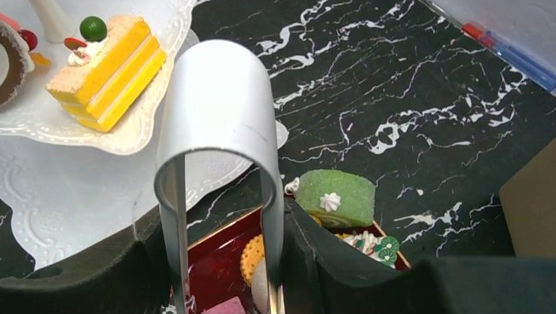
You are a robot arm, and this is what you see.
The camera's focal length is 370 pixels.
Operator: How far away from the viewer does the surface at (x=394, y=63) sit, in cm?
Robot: 42.6 cm
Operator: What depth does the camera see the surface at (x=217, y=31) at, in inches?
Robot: 17.4 in
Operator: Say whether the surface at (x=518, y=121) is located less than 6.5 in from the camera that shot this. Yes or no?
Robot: no
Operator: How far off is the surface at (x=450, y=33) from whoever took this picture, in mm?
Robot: 452 mm
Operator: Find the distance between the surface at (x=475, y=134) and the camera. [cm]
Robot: 38.2 cm
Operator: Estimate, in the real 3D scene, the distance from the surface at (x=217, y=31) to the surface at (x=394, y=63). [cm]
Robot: 20.9 cm
